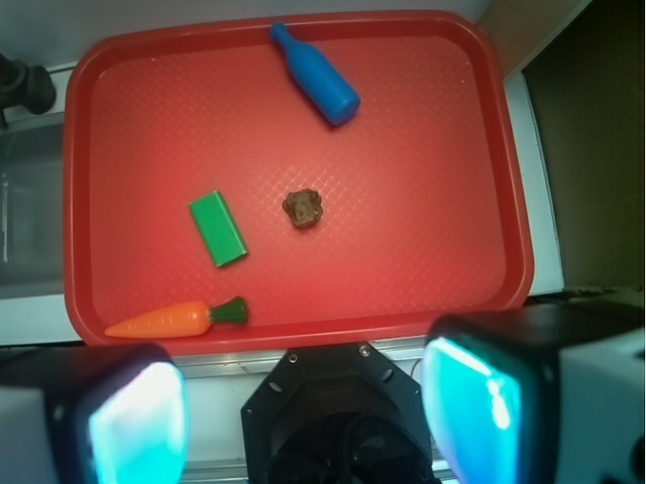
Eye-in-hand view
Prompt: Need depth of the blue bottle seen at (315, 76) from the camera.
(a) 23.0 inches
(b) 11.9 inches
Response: b

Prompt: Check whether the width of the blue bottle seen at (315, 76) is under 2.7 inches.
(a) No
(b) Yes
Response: b

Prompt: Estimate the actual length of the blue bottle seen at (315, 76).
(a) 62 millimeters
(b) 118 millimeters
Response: b

